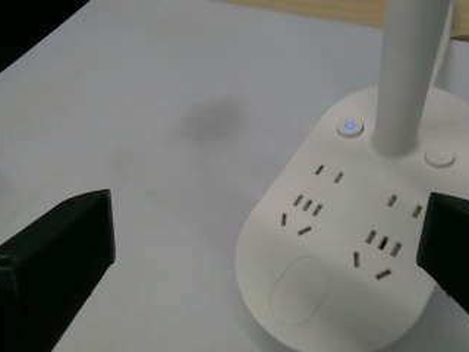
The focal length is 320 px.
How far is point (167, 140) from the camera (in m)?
0.291
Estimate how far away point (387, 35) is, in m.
0.130
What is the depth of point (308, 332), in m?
0.148
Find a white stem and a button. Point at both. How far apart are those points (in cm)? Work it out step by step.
White stem: pixel (415, 16), depth ≈ 11.6 cm
Button: pixel (351, 126), depth ≈ 19.9 cm
Offset in the image plane ≈ 2.9 cm
Depth offset = 19.9 - 11.6 = 8.3 cm
Distance = sqrt(offset in the image plane^2 + depth offset^2) = sqrt(2.9^2 + 8.3^2) = 8.8 cm
